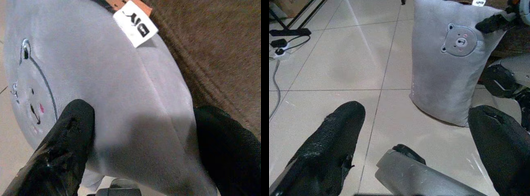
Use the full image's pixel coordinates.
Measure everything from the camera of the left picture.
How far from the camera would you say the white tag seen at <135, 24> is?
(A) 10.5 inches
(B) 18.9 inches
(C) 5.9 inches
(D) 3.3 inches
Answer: (D)
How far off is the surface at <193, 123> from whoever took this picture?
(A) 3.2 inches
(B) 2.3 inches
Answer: (A)
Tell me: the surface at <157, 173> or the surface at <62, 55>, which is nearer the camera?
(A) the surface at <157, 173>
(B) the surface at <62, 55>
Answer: (A)
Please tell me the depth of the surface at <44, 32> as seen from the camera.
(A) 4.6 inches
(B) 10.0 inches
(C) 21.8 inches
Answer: (A)
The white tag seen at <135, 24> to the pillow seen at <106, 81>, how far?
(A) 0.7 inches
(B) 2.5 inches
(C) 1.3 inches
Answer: (C)
